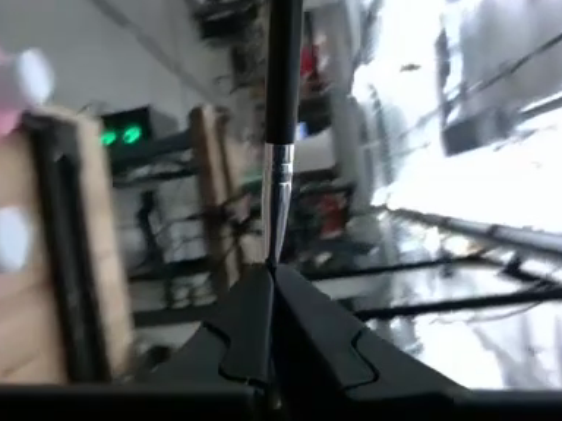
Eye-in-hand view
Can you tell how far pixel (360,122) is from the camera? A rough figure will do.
It's roughly 464 cm from the lens.
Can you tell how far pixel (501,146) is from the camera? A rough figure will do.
It's roughly 378 cm from the lens.
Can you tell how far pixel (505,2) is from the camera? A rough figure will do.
It's roughly 357 cm from the lens.
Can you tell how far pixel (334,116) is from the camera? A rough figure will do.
It's roughly 466 cm from the lens.
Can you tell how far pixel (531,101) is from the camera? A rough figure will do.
It's roughly 349 cm from the lens.
